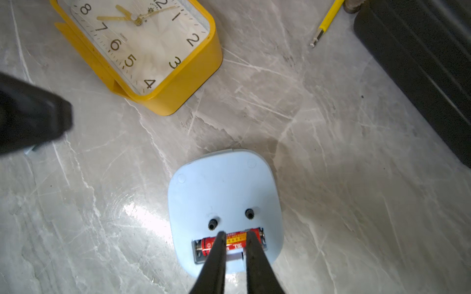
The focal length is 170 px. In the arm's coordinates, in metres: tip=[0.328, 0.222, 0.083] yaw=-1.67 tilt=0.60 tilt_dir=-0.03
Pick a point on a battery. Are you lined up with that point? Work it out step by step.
Battery: at (236, 239)
Where the gripper would land if it went straight down: (237, 222)
Gap right in the image: about -0.002 m
Gap up in the image: about -0.012 m
Image right, in the arm's axes = (cos(yaw), sin(yaw)) = (cos(-1.67), sin(-1.67)) = (-0.099, -0.995)
Image up, in the arm's axes = (-sin(yaw), cos(yaw)) = (0.995, -0.099)
Move = gap right * image right + gap up * image up = -0.002 * (-0.099, -0.995) + (-0.012) * (0.995, -0.099) = (-0.012, 0.003) m
Goal = tip + move = (0.328, 0.222) + (-0.012, 0.003) = (0.316, 0.225) m
Distance to move = sqrt((-0.012)^2 + 0.003^2) = 0.012 m
Lined up (within 0.02 m)? 0.012 < 0.02, so yes
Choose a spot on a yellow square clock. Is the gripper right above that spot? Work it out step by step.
Yellow square clock: at (148, 45)
Where the gripper would land if it went straight down: (237, 222)
Gap right in the image: about -0.086 m
Gap up in the image: about 0.147 m
Image right, in the arm's axes = (cos(yaw), sin(yaw)) = (cos(-1.67), sin(-1.67)) = (-0.099, -0.995)
Image up, in the arm's axes = (-sin(yaw), cos(yaw)) = (0.995, -0.099)
Move = gap right * image right + gap up * image up = -0.086 * (-0.099, -0.995) + 0.147 * (0.995, -0.099) = (0.155, 0.071) m
Goal = tip + move = (0.328, 0.222) + (0.155, 0.071) = (0.483, 0.293) m
Distance to move = sqrt(0.155^2 + 0.071^2) = 0.170 m
Lined up (within 0.02 m)? 0.170 >= 0.02, so no
